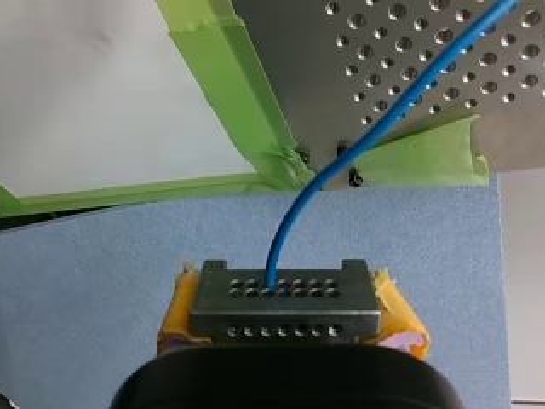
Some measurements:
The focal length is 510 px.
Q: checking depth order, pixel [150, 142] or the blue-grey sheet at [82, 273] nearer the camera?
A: pixel [150, 142]
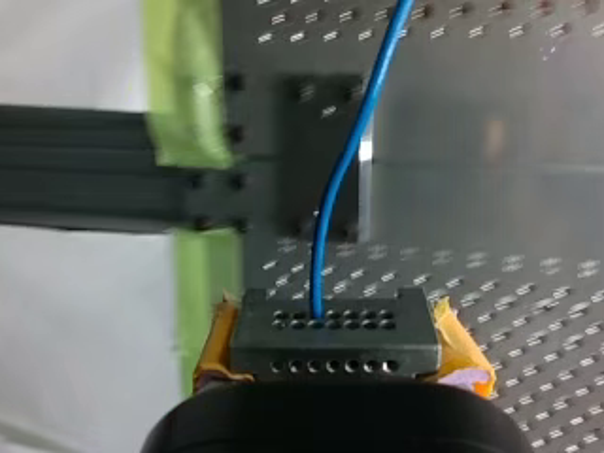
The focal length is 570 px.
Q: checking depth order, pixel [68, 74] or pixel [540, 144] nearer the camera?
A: pixel [540, 144]
